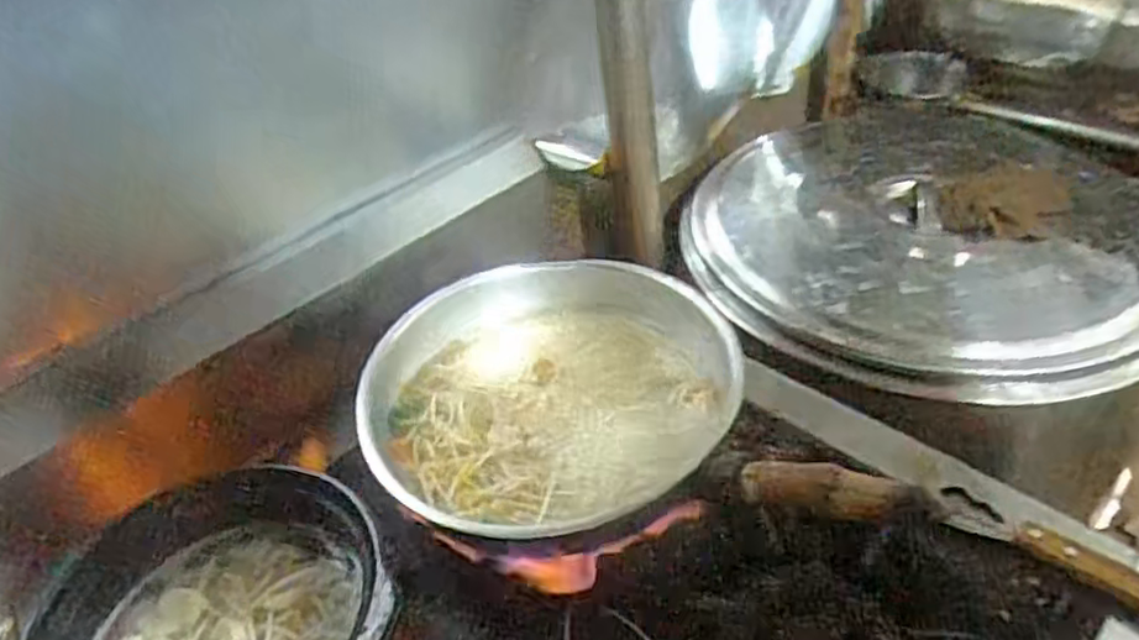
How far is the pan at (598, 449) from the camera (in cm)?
71.3
